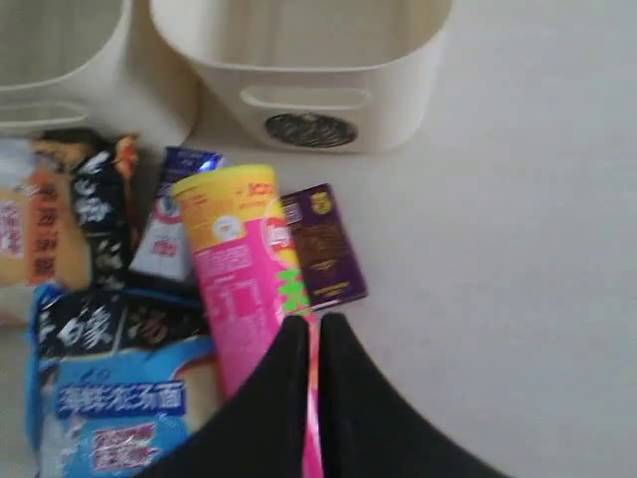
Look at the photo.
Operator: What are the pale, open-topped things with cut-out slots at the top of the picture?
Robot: White plastic bins
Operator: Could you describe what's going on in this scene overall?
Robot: Several colourful packages are gathered on the left side of a pale surface, below two white bins. A dark gripper reaches in from the bottom, near a long pink and yellow package. The right side of the surface is empty.
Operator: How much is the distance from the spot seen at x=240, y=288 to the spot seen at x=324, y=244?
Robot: 82 millimeters
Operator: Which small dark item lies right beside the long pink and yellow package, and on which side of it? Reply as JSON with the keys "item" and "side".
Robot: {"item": "small dark purple packet", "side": "right"}
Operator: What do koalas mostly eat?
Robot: Koalas mostly eat eucalyptus leaves.
